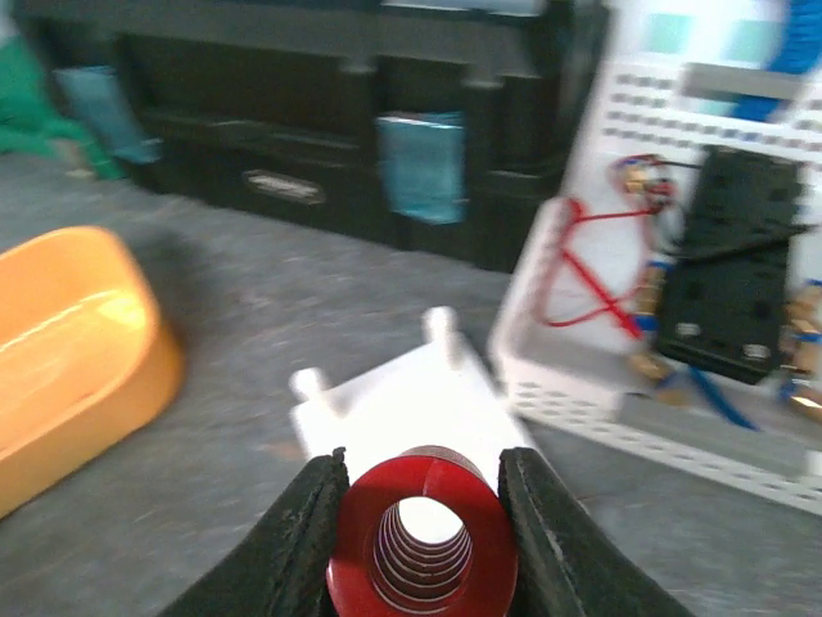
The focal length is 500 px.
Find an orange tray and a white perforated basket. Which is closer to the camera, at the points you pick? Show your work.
Orange tray: pixel (90, 352), depth ≈ 37.1 cm
White perforated basket: pixel (567, 378), depth ≈ 23.9 cm
Depths: 23.9 < 37.1
Answer: white perforated basket
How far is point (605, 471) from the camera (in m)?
0.292
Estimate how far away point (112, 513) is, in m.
0.305
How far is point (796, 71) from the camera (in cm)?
34.9
